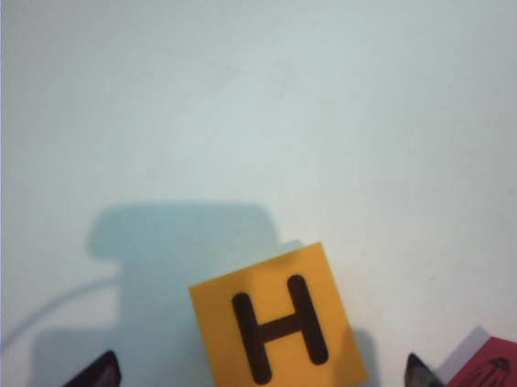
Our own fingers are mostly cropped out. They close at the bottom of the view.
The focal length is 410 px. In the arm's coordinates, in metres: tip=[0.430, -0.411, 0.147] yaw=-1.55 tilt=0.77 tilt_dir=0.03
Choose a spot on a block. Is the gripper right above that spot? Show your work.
Block: pixel (279, 340)
Spot straight below the gripper: (274, 350)
Offset right in the image: about 0.002 m
Offset up in the image: about 0.004 m
Image right, in the arm's axes = (cos(yaw), sin(yaw)) = (cos(-1.55), sin(-1.55)) = (0.021, -1.000)
Image up, in the arm's axes = (-sin(yaw), cos(yaw)) = (1.000, 0.021)
Move = offset right * image right + offset up * image up = 0.002 * (0.021, -1.000) + 0.004 * (1.000, 0.021) = (0.004, -0.002) m
Target = tip + move = (0.430, -0.411) + (0.004, -0.002) = (0.434, -0.413) m
Length of the move = sqrt(0.004^2 + (-0.002)^2) = 0.004 m
Lined up (within 0.02 m)? 0.004 < 0.02, so yes
